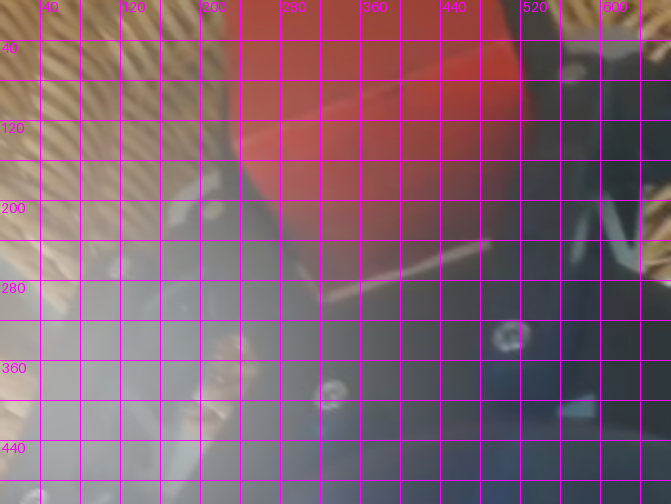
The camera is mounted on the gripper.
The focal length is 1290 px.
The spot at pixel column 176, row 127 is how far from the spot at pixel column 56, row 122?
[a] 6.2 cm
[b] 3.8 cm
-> b
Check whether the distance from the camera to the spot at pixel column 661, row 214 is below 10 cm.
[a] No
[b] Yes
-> a
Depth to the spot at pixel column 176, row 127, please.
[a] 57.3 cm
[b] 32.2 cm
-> b
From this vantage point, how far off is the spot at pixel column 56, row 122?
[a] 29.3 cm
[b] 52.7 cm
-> a
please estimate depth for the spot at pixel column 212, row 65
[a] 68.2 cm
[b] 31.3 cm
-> b
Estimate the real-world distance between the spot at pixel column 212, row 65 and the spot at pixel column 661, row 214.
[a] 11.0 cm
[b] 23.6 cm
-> a
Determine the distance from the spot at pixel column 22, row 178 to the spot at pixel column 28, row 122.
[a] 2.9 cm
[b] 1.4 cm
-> b
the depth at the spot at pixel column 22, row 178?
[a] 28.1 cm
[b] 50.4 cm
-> a
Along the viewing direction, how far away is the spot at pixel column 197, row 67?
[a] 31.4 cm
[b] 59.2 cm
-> a
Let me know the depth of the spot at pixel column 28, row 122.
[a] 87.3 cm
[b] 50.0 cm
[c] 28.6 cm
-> c
